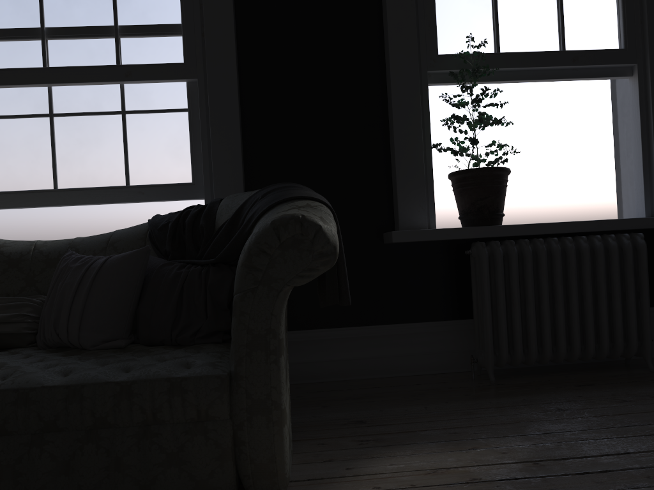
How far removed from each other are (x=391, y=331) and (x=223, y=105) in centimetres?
173

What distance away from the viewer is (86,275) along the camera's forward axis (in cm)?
248

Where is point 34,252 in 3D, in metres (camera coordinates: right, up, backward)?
(-1.47, 0.02, -2.85)

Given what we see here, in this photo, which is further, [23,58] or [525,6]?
[525,6]

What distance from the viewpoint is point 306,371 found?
3.53 m

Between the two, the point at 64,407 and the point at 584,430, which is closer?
the point at 64,407

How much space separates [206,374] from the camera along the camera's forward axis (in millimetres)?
1898

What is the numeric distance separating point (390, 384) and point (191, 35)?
2414 mm

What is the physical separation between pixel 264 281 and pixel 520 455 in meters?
1.18

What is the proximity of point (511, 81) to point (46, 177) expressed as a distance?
2958mm

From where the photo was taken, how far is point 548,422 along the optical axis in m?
2.50

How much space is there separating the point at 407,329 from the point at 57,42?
2.75 meters

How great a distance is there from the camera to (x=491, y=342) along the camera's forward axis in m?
3.26

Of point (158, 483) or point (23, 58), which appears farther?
point (23, 58)

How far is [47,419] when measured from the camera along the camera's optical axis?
1.85 meters

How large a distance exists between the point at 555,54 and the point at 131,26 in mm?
2629

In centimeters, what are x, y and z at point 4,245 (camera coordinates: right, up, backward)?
(-165, 6, -289)

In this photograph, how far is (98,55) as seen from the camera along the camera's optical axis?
3.40m

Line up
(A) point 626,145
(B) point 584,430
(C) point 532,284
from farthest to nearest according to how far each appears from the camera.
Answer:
(A) point 626,145 → (C) point 532,284 → (B) point 584,430

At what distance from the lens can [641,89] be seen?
3.62m

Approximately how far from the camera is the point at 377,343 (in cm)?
358

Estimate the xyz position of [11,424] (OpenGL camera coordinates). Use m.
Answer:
(-1.03, -0.55, -1.85)

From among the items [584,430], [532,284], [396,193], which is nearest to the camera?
[584,430]
